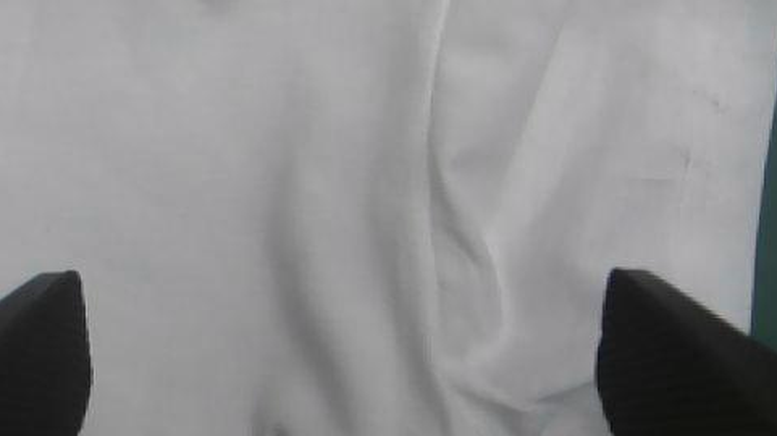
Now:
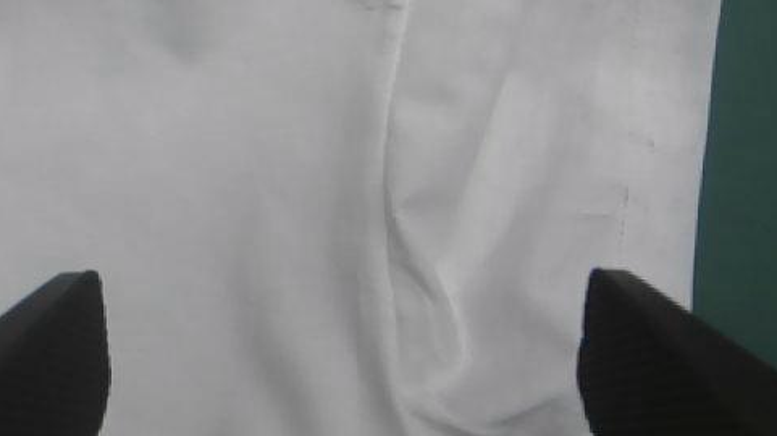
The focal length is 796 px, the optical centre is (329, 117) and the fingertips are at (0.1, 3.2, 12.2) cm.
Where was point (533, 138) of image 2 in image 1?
[589, 94]
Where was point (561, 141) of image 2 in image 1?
[618, 98]
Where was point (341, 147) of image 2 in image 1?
[384, 101]
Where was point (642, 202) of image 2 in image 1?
[704, 166]
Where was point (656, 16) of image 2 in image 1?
out of view
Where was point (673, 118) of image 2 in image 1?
[740, 76]
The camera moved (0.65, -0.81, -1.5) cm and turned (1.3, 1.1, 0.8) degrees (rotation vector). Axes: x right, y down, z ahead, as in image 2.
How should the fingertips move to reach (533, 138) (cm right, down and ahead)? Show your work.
Match in image 1: (589, 94)
Lens distortion: small
With the camera's turn undone = (589, 94) rotated by (-1.3, -1.1, -0.8) degrees = (572, 109)
Shift in x = 572 - 533 = 39 px
Pixels from centre = 572 - 329 = 243 px
Depth = (focal length * move right - pixels from centre * move ahead) / shift = (796 * 0.65 - 243 * (-1.5)) / 39 = (517.4 - (-364.5)) / 39 = 881.9 / 39 = 22.6 cm
Right of the camera = (x - centre x) * depth / focal length = (533 - 329) * 22.6 / 796 = 5.8 cm
Down from the camera = (y - centre y) * depth / focal length = (138 - 117) * 22.6 / 796 = 0.6 cm
From the fingertips = (right, down, depth) - fingertips = (5.8, 0.6, 22.6) - (0.1, 3.2, 12.2) = (5.7, -2.6, 10.4) cm
Between the fingers? no
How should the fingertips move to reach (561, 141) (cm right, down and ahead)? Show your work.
Match in image 1: (618, 98)
Lens distortion: small
With the camera's turn undone = (618, 98) rotated by (-1.3, -1.1, -0.8) degrees = (601, 112)
Shift in x = 601 - 561 = 40 px
Pixels from centre = 601 - 329 = 272 px
Depth = (focal length * move right - pixels from centre * move ahead) / shift = (796 * 0.65 - 272 * (-1.5)) / 40 = (517.4 - (-408)) / 40 = 925.4 / 40 = 23.1 cm
Right of the camera = (x - centre x) * depth / focal length = (561 - 329) * 23.1 / 796 = 6.7 cm
Down from the camera = (y - centre y) * depth / focal length = (141 - 117) * 23.1 / 796 = 0.7 cm
From the fingertips = (right, down, depth) - fingertips = (6.7, 0.7, 23.1) - (0.1, 3.2, 12.2) = (6.6, -2.5, 10.9) cm
Between the fingers? no
